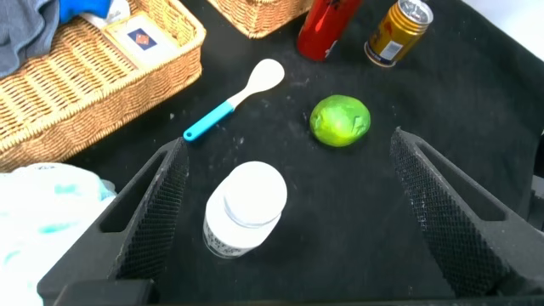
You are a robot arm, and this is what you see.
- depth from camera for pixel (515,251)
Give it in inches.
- Roughly 2.6 in.
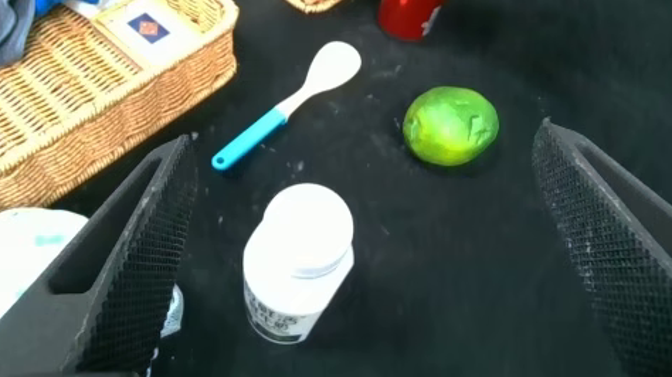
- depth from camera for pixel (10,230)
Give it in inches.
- Roughly 9.1 in.
